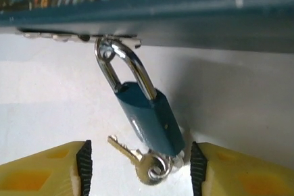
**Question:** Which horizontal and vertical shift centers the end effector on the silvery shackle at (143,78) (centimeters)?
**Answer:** Right by 0.0 centimeters; up by 2.6 centimeters

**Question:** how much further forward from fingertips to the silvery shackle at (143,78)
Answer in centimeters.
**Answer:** About 0.9 centimeters

